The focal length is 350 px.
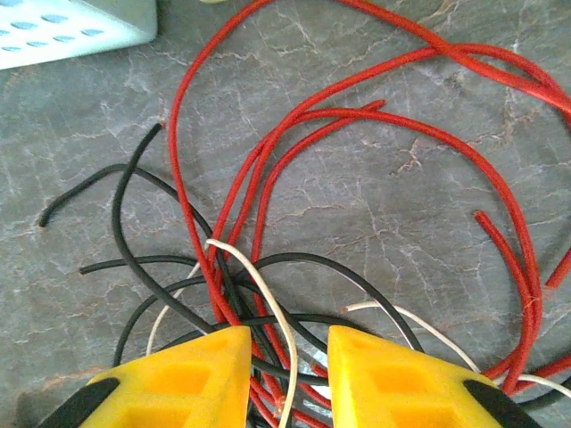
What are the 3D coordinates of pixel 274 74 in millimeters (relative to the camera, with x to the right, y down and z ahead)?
(-6, -55, 140)

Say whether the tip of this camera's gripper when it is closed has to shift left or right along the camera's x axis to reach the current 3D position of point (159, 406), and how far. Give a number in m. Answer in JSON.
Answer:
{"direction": "left", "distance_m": 0.022}

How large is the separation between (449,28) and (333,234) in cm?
8.4

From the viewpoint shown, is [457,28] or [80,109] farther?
[80,109]

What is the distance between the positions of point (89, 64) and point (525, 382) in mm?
227

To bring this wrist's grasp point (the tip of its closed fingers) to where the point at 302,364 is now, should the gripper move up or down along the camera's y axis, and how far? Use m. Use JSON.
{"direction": "down", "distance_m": 0.031}

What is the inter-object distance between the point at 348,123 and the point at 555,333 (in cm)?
10.4

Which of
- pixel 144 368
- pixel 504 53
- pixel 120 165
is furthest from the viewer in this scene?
pixel 120 165

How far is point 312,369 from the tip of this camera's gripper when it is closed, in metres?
0.064

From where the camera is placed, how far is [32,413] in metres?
0.208

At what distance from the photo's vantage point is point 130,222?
0.557 ft

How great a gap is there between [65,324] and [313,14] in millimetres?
201

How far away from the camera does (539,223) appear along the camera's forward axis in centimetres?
11.8

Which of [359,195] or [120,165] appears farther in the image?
[120,165]

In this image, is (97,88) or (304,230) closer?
(304,230)

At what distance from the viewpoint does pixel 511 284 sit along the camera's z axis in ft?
0.403

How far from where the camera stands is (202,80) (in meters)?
0.149

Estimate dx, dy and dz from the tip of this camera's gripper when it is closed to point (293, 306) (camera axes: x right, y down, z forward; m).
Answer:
(0.002, 0.005, 0.056)

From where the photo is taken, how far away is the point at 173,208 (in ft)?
0.530

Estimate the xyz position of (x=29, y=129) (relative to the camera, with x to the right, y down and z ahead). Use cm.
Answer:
(-13.7, -4.3, 18.3)

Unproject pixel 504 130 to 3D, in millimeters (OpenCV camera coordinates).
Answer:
(73, -27, 118)

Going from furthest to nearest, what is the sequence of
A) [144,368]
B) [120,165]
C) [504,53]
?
[120,165] → [504,53] → [144,368]

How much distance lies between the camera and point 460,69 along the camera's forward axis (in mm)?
120

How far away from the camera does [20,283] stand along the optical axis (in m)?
0.199

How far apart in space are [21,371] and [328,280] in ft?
0.655

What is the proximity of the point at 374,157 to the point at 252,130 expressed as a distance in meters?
0.051

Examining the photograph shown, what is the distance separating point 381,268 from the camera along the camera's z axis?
0.446ft
